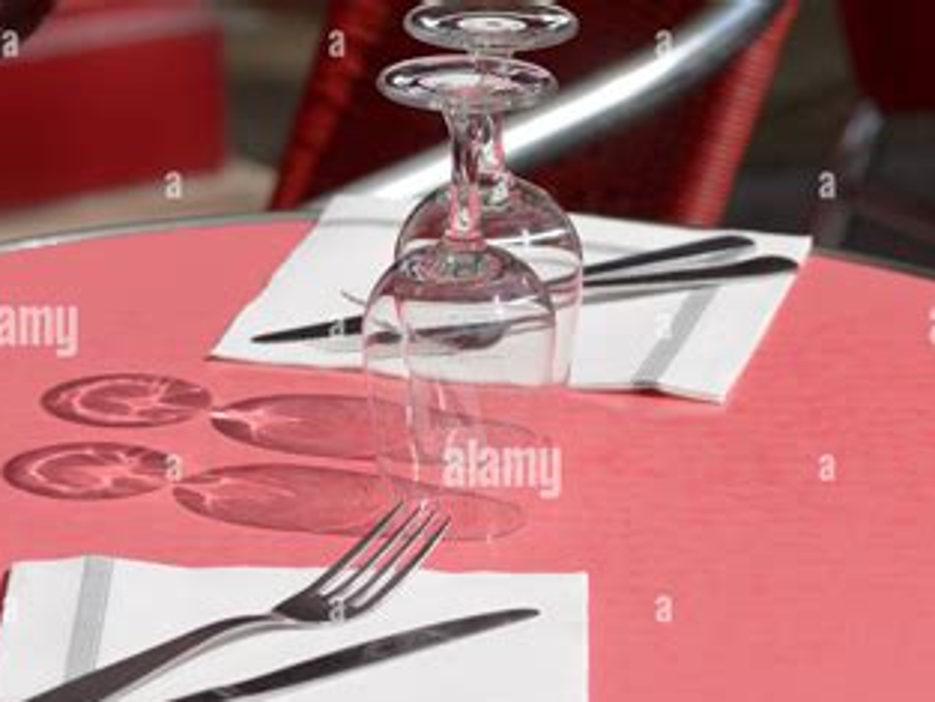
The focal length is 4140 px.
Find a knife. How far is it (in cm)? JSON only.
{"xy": [243, 688], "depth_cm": 145.5}
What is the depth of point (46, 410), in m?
1.72
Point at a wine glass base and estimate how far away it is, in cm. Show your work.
Position in the image: (467, 85)
Opposite edges: (380, 82), (554, 85)
Span in pixels = √((554 − 380)² + (85 − 82)²) = 174 px
Physical span ≈ 6.8 cm
Distance = focal length × physical span / span in pixels = 4140 × 6.8 / 174 = 161.8 cm
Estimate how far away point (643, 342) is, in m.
1.79
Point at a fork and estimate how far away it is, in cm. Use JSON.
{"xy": [288, 616], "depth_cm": 150.6}
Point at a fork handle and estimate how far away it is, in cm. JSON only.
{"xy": [120, 676], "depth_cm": 146.0}
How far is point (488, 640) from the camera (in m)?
1.50
